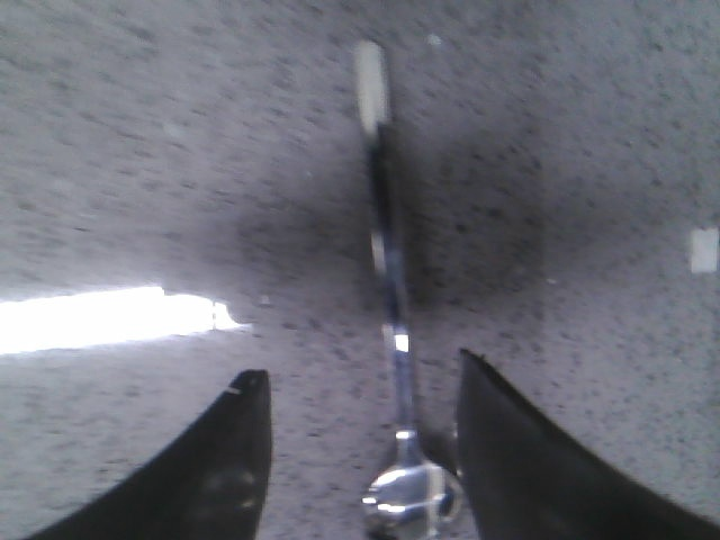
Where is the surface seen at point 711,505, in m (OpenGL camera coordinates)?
(0.142, -0.100, -0.223)

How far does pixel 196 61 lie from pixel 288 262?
0.226ft

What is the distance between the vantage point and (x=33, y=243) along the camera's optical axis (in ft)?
0.572

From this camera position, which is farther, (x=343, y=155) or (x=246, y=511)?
(x=343, y=155)

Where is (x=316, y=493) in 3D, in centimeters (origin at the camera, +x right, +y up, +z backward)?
(-1.4, -8.5, -20.1)

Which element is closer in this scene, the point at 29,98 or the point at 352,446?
the point at 29,98

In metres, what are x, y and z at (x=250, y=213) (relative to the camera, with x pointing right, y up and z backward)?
(-0.035, 0.014, -0.181)

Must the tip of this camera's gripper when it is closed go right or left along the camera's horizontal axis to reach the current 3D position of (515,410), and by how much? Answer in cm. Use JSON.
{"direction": "right", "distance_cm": 2.3}

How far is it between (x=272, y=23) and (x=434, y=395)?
0.447 ft

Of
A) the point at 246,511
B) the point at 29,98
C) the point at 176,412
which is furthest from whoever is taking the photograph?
the point at 176,412

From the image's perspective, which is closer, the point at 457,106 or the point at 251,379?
the point at 251,379

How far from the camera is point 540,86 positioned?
186 mm

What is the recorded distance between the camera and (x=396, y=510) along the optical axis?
20.5cm

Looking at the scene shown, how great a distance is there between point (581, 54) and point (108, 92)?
15.2 centimetres

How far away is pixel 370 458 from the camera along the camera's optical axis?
0.201 m

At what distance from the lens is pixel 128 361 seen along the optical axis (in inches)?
7.25

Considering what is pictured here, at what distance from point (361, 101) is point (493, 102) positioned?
0.044m

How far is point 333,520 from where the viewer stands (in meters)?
0.203

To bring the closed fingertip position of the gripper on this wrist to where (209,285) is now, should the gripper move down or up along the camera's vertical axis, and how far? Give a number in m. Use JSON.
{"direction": "up", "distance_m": 0.023}

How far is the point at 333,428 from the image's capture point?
0.197m

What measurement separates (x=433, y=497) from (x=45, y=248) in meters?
0.159

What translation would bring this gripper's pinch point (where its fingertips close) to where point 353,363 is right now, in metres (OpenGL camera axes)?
(-0.004, -0.006, -0.077)

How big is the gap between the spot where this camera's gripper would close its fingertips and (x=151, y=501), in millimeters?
55

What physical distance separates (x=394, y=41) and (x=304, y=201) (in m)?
0.059

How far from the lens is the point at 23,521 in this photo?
0.619 ft

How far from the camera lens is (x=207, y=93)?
6.82 inches

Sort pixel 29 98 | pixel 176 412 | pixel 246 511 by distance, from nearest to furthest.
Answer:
pixel 246 511 → pixel 29 98 → pixel 176 412
